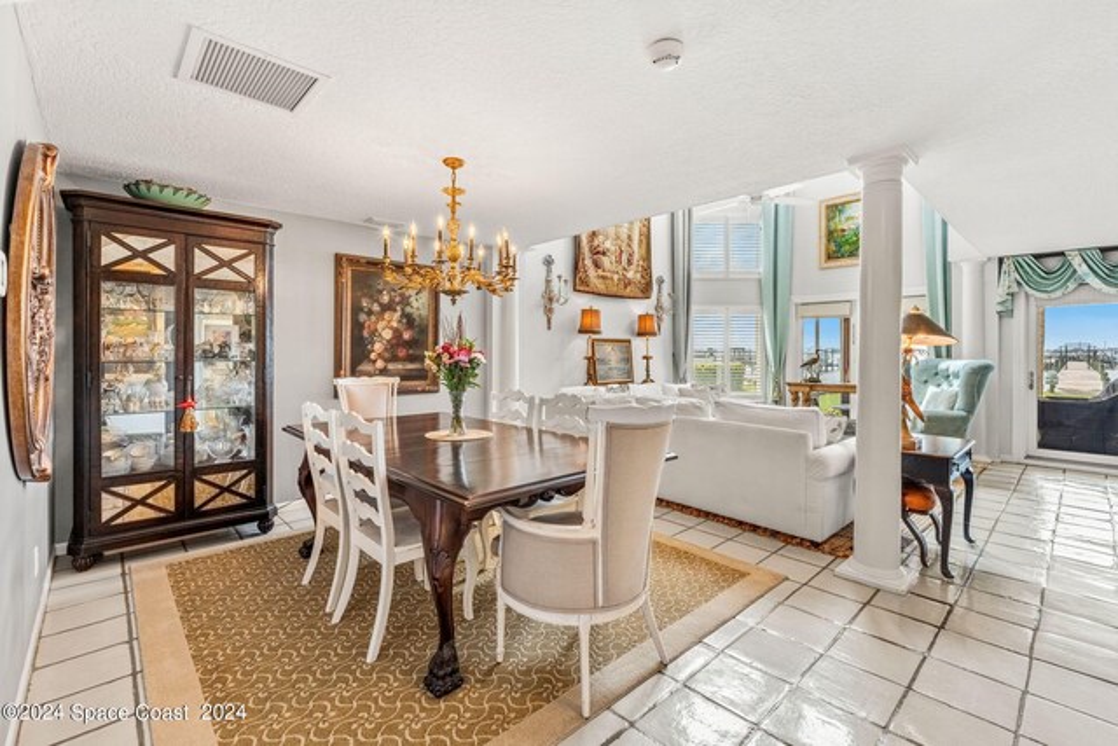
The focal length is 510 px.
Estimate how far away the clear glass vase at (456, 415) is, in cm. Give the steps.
Opposite edges: (457, 389), (458, 435)
Physical size ~ 27.1 cm
Size in the image = sqrt((458 - 457)**2 + (435 - 389)**2) = 46 px
Depth = focal length * physical size / size in the image = 510 * 27.1 / 46 = 300.5 cm
